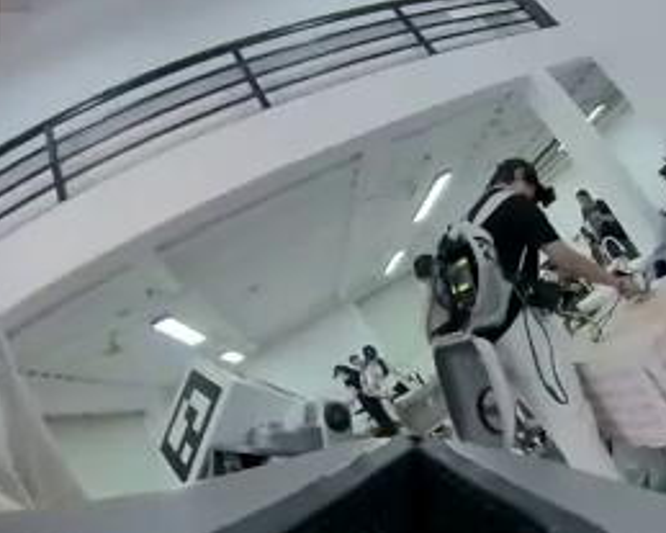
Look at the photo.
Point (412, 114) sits 266 centimetres from the camera.
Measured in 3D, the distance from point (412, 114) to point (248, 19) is 174 centimetres.
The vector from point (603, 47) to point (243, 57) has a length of 323 centimetres.
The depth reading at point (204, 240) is 317 centimetres.
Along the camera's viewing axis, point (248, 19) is 307 centimetres out.
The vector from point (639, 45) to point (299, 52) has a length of 295 centimetres.
